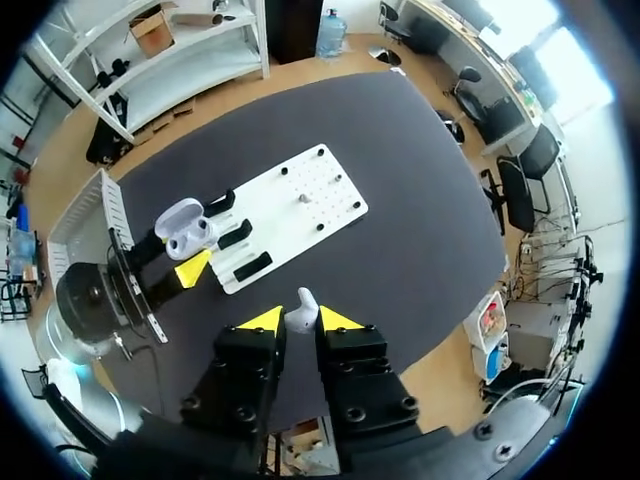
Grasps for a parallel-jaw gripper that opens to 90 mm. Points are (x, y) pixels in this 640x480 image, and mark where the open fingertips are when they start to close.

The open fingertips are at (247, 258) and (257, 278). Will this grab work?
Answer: Yes

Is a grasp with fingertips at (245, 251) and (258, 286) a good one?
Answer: Yes

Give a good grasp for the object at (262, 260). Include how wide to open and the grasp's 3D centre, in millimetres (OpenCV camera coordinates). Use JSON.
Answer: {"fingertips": [[248, 256], [261, 277]], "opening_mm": 42, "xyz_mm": [-88, 56, 345]}

